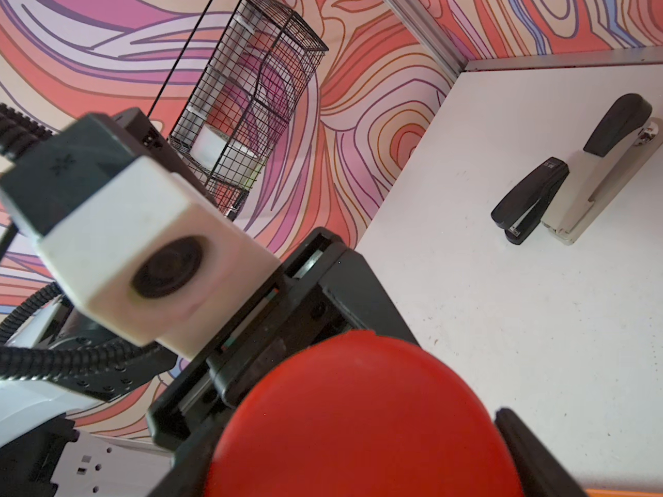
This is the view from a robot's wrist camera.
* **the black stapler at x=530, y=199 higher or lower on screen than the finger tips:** higher
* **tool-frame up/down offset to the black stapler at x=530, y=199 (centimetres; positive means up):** -6.5
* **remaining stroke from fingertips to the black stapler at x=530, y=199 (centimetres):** 32.3
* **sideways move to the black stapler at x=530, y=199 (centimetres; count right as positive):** 18.7
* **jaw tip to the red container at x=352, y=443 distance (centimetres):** 2.2
